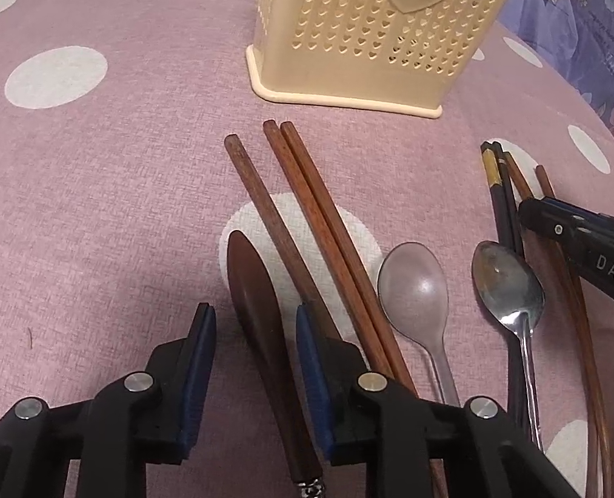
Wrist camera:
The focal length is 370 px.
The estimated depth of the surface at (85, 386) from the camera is 10.3 centimeters.
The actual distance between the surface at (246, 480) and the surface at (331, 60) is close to 19.7 centimeters.
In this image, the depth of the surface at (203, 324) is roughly 10.6 centimeters.
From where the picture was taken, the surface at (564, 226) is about 16.5 centimeters away.
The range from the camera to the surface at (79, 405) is 7.1 centimeters.
